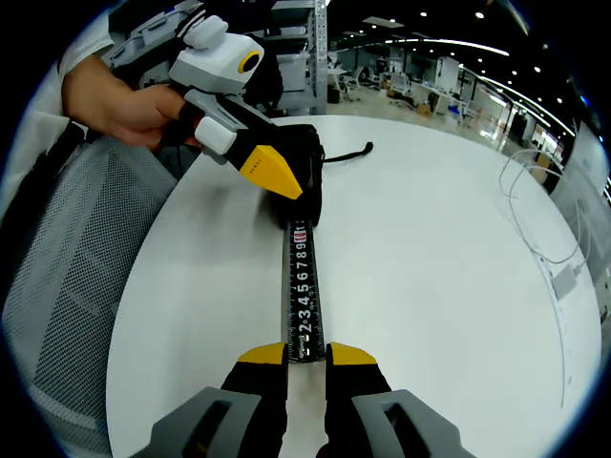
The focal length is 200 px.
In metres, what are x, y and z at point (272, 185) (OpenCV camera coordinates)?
(-0.028, -0.043, 0.148)

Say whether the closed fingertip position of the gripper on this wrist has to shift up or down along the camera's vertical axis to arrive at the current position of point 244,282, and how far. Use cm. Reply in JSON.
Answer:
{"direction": "up", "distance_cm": 2.7}

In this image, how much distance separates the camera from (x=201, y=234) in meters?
0.20

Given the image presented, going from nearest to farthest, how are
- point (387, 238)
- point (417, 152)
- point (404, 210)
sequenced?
1. point (387, 238)
2. point (404, 210)
3. point (417, 152)

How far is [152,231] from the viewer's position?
20.9cm

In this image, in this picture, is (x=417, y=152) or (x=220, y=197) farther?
(x=417, y=152)

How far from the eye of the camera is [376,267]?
0.560 feet

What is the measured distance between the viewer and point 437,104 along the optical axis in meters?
2.77

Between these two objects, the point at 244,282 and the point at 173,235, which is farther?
the point at 173,235

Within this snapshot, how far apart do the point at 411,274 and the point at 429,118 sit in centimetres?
406.4

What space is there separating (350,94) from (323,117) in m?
4.10

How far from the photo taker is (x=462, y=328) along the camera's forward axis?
12.8 centimetres

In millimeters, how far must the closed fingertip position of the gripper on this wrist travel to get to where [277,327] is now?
31

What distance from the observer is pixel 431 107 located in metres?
2.88

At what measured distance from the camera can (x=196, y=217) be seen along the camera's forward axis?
0.22 metres

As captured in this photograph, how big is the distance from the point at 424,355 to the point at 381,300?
6.0cm

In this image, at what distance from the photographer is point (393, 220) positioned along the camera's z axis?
20.5cm

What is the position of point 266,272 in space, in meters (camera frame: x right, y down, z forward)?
(-0.036, 0.026, 0.170)

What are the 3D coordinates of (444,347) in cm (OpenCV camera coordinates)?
(11.1, 8.6, 12.1)

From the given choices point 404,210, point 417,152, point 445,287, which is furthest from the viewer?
point 417,152

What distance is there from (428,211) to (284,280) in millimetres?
187

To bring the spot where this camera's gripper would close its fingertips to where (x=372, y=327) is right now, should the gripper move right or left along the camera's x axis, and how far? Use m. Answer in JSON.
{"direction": "right", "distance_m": 0.044}

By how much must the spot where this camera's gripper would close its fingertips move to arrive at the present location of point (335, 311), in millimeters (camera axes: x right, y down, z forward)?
(16, -9, 22)

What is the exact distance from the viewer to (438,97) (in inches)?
104.31

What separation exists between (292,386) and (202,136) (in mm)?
190

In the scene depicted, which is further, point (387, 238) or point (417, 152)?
point (417, 152)

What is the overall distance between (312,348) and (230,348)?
0.219 ft
